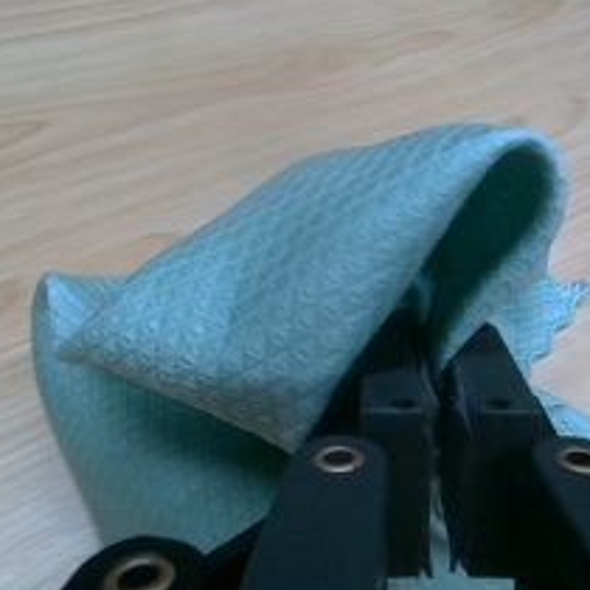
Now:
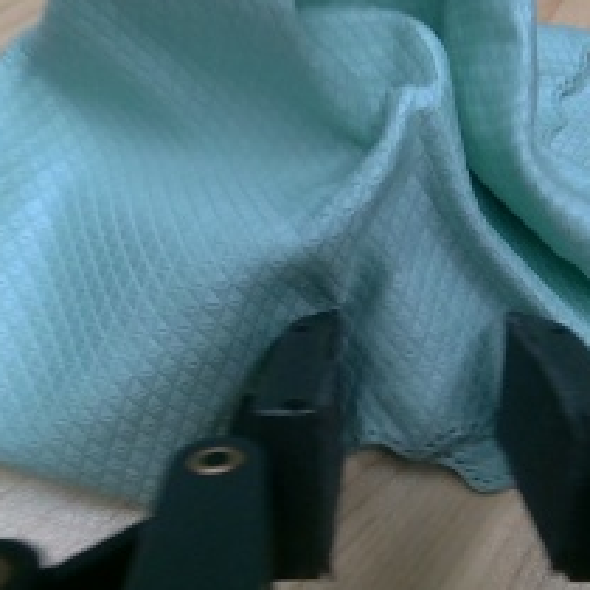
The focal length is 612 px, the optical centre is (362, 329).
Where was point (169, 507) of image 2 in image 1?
on the gripper
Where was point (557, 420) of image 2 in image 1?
on the gripper
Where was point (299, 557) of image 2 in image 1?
on the gripper
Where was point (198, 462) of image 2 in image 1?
on the gripper
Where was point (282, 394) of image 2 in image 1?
on the gripper
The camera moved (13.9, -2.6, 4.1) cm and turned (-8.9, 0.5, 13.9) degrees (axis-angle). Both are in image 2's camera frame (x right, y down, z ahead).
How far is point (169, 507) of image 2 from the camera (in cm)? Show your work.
Same point in image 1: it moves with the camera, so can't triangulate
Estimated depth ≈ 5.9 cm
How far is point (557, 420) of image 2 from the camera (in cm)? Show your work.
Same point in image 1: it moves with the camera, so can't triangulate
Estimated depth ≈ 7.3 cm
